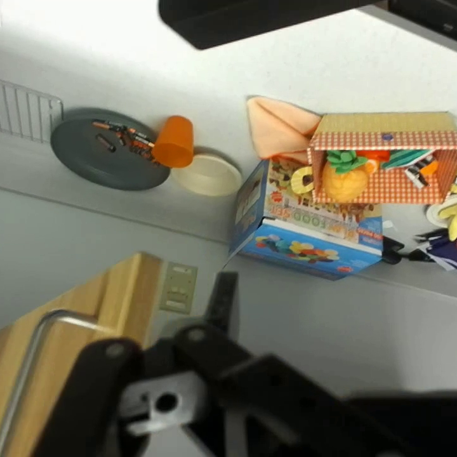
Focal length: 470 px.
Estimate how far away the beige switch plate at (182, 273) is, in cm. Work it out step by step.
Real size ≈ 11.7 cm
Edges: (174, 312), (182, 264)
Size in the image = √((182 − 174)² + (312 − 264)²) = 49 px
Distance from the camera = focal length × real size ÷ size in the image = 470 × 11.7 ÷ 49 = 112.2 cm
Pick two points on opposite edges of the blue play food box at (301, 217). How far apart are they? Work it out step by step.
Real size ≈ 33.7 cm
Edges: (236, 203), (382, 235)
Size in the image = √((382 − 236)² + (235 − 203)²) = 149 px
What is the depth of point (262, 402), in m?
0.086
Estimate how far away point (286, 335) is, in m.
1.134
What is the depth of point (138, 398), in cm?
11.0
